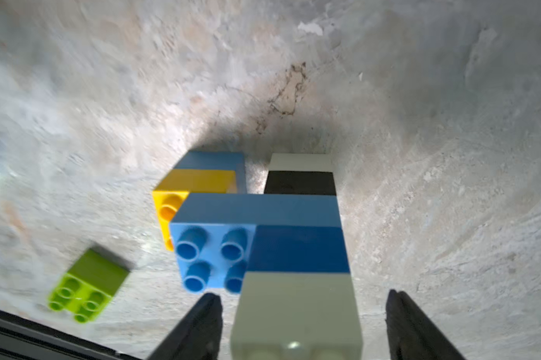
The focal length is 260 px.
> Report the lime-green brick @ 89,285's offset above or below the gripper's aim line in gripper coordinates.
down 2 in
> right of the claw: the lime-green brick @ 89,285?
no
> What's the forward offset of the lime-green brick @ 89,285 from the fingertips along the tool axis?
approximately 2 in
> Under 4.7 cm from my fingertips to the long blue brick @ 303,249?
yes
